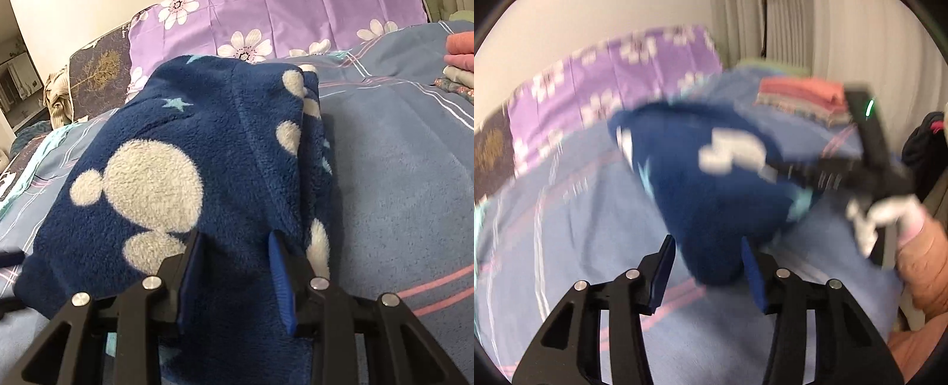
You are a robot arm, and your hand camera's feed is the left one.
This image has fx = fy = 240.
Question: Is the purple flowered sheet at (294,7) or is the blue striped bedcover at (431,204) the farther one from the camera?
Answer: That's the purple flowered sheet.

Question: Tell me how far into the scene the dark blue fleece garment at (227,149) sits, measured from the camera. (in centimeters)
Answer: Maybe 13.9 centimeters.

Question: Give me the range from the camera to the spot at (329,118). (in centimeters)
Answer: Its depth is about 24.5 centimeters.

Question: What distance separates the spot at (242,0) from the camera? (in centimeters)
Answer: 77.9 centimeters, roughly.

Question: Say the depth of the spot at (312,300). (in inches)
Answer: That's 2.9 inches.

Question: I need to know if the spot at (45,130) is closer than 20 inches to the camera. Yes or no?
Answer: no

